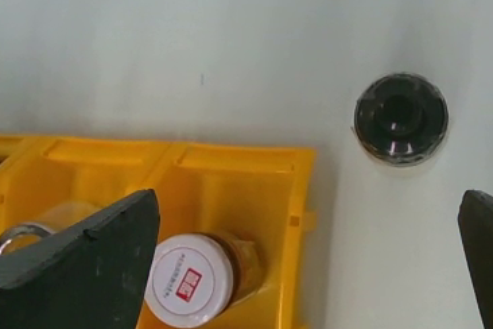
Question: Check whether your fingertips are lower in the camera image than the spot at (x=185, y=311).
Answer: no

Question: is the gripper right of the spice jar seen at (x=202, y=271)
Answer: yes

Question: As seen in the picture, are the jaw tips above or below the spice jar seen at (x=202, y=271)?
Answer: above

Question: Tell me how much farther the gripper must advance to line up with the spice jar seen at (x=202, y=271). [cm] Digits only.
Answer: 6.8

